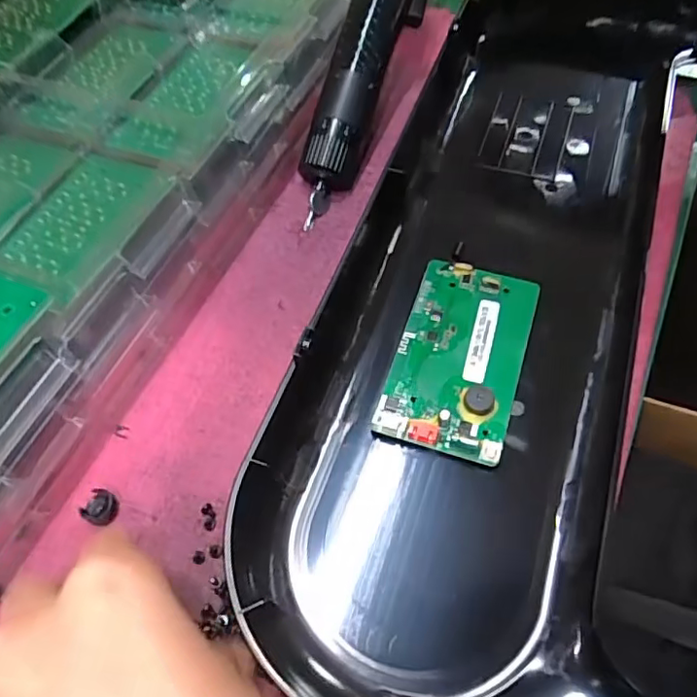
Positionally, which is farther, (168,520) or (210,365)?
(210,365)

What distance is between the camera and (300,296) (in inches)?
12.71

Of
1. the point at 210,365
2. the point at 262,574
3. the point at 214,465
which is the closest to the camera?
the point at 262,574

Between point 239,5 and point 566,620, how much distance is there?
0.402 m

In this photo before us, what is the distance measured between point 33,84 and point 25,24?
0.064 metres

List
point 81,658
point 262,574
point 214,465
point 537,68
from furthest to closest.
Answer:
point 537,68
point 214,465
point 262,574
point 81,658

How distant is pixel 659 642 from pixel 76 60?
1.778 ft

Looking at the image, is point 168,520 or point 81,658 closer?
point 81,658

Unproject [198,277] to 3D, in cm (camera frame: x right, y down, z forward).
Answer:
(-8.2, -3.8, 32.3)

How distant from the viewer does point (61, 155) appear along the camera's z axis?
1.107ft

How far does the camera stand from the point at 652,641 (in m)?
0.387

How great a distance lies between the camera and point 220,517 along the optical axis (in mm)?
260

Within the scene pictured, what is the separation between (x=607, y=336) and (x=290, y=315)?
16.3 centimetres

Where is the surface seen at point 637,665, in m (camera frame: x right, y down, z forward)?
(0.191, 0.209, 0.376)

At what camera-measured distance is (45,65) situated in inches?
14.84

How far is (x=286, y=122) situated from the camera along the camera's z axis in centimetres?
35.8

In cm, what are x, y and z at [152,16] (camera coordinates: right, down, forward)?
(-13.4, -22.7, 40.9)

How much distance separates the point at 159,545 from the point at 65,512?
49 millimetres

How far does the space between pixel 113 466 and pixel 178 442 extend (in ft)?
0.102

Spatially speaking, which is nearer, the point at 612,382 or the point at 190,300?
the point at 612,382

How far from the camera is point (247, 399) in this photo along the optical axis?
11.46 inches

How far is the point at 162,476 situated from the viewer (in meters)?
0.272

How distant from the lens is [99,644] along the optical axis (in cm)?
13.4
